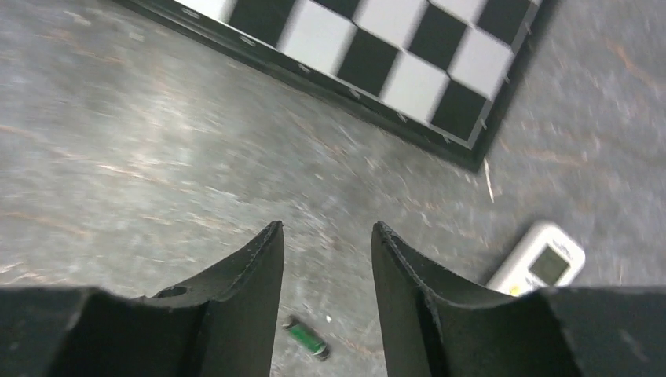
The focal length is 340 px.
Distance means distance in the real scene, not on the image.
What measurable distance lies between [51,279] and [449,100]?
0.961 ft

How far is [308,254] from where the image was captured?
9.83 inches

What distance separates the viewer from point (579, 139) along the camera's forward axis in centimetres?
27.0

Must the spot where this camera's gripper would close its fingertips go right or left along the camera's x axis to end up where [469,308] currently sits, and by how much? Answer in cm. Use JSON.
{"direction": "right", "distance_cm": 1.9}

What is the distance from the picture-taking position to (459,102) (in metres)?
0.229

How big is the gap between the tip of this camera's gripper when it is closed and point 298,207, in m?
0.097

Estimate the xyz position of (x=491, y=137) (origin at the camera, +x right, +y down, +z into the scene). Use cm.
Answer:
(11.1, -3.6, 23.5)

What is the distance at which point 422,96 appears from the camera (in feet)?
0.737

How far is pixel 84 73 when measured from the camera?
0.211m

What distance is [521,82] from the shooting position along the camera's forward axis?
0.234 m

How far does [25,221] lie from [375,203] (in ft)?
0.765

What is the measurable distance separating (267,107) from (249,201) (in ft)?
0.215

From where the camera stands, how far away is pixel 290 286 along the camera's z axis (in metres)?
0.251

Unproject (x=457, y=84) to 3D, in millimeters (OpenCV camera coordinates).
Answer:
(85, -71, 227)

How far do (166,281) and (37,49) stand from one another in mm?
166

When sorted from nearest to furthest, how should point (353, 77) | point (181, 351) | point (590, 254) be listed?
point (181, 351) < point (353, 77) < point (590, 254)

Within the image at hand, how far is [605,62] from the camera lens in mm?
264

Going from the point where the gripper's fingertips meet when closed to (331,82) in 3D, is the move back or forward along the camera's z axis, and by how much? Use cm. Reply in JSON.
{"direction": "forward", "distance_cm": 6.5}

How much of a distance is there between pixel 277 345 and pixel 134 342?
0.237 m

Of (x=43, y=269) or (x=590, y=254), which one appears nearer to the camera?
(x=43, y=269)

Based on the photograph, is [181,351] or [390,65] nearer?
[181,351]

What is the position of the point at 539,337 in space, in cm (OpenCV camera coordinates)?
(2.2, 1.5, 3.5)

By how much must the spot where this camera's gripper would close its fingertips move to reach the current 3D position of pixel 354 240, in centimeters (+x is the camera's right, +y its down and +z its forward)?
(1.9, 2.1, 10.4)

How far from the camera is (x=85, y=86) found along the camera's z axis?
8.36 inches

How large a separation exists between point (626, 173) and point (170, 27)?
0.361 m

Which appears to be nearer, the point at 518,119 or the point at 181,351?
the point at 181,351

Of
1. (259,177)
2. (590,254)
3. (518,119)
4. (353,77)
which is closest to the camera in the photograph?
(353,77)
